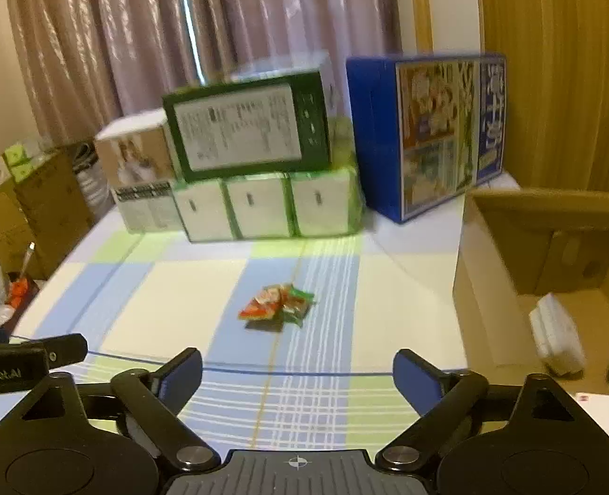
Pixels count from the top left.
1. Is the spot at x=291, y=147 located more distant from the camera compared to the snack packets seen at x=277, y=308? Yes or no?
Yes.
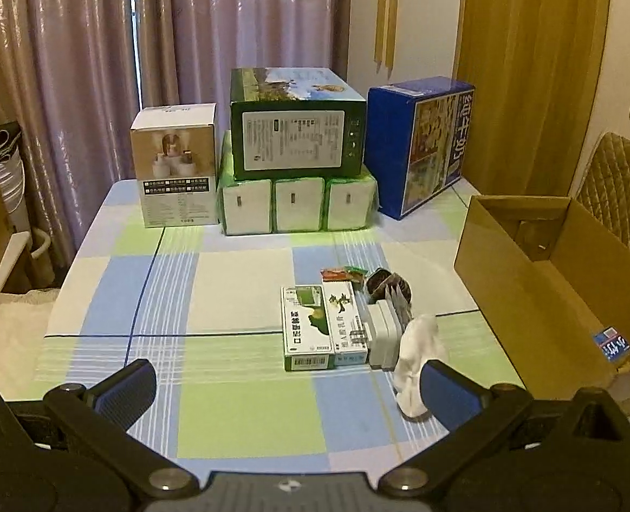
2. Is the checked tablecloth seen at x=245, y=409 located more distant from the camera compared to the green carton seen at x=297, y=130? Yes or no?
No.
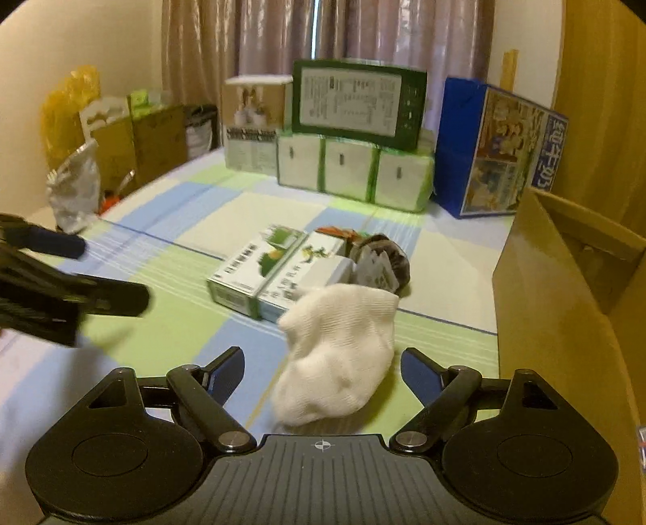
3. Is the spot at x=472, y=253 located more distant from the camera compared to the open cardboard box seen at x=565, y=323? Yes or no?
Yes.
